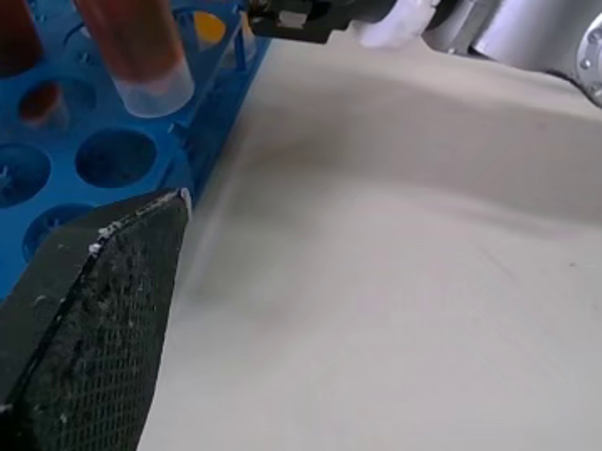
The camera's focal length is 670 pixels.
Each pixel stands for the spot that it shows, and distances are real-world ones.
<question>How distant is point (352, 4) from point (446, 259)?</question>
<answer>Approximately 11.4 cm.</answer>
<question>Compare the depth of point (88, 401) and point (399, 139); which is closer to the camera?</question>
<answer>Closer: point (88, 401)</answer>
<question>Compute the depth of point (327, 212) in camera coordinates.</question>
<answer>28.1 cm from the camera.</answer>
<question>Identify the one closer to the camera: point (352, 4) or point (446, 259).</question>
<answer>Point (352, 4), it seems.</answer>
<question>Report the point-to-point distance between point (88, 401) and point (72, 394).</question>
<answer>My estimate is 0.3 cm.</answer>
